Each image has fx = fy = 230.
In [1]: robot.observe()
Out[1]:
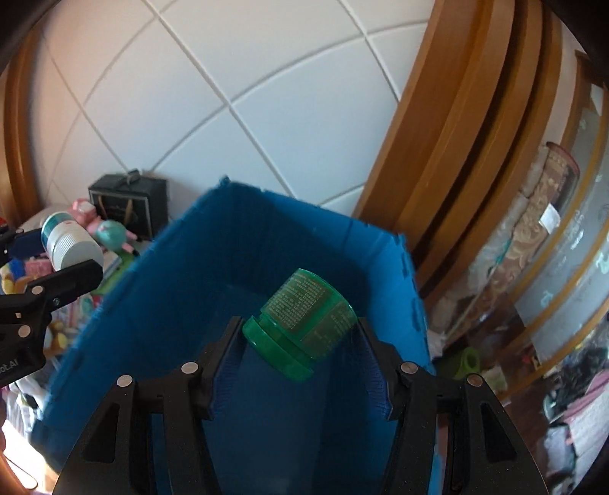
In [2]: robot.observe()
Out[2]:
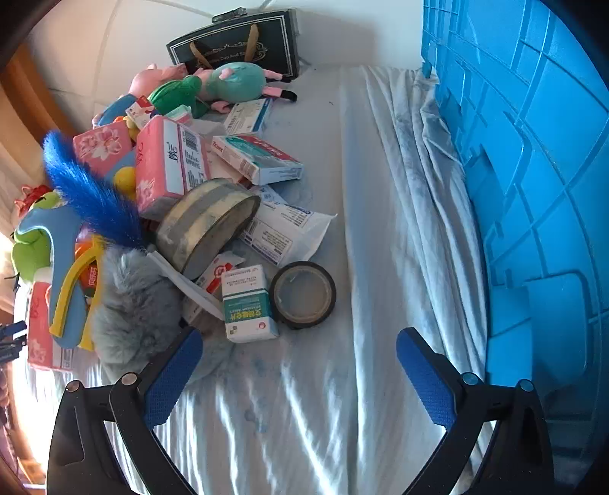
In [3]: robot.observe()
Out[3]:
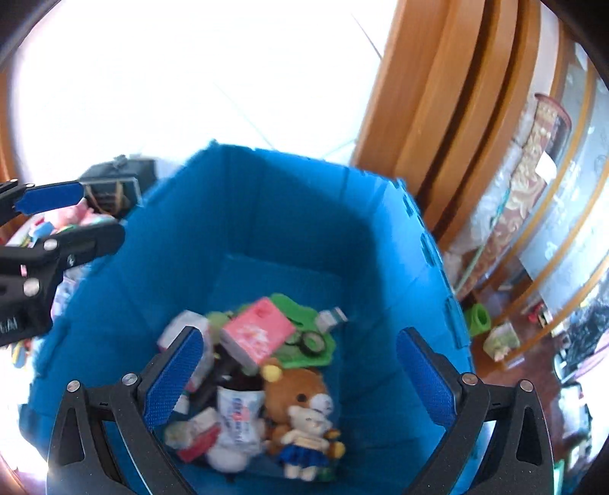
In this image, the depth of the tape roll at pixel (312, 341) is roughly 45.3 centimeters.
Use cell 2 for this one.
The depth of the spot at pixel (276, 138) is 30.8 centimeters.
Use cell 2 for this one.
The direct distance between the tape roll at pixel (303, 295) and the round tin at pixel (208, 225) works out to 9.9 centimeters.
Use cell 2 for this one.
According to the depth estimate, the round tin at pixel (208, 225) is 17.9 centimeters from the camera.
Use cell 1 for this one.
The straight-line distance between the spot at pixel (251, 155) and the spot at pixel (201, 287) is 37.6 centimeters.
